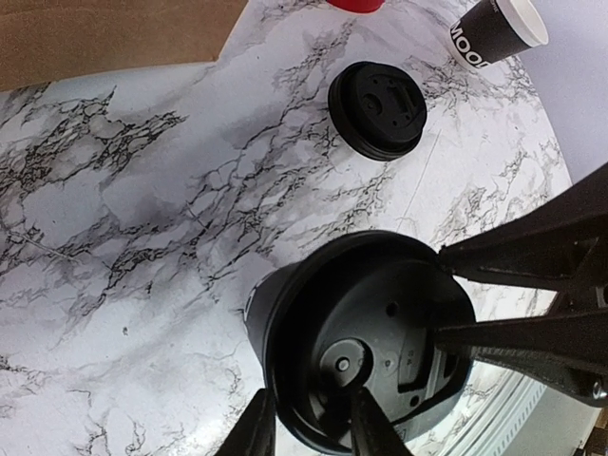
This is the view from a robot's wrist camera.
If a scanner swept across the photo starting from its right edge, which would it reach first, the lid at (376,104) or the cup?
the cup

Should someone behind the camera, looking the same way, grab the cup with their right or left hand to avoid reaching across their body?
right

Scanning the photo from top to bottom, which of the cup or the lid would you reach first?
the cup

